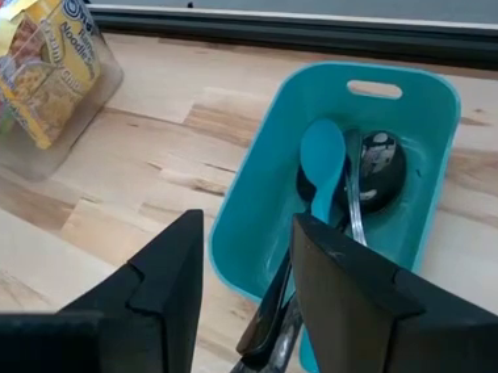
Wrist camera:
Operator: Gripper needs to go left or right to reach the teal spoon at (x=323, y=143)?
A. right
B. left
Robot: A
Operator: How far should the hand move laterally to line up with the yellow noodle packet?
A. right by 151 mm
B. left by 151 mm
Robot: B
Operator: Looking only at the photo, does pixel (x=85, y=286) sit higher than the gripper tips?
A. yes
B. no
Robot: B
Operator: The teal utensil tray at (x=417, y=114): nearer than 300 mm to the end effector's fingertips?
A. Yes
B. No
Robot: A
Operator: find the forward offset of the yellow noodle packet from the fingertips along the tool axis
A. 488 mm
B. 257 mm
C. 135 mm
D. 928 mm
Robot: B
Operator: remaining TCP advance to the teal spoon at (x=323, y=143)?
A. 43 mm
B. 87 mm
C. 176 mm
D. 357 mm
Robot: C
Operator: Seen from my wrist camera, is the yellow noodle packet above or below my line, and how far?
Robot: up by 6 mm
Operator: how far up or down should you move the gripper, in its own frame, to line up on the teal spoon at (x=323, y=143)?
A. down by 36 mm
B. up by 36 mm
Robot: A
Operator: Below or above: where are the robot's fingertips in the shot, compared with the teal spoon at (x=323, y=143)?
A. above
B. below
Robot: B
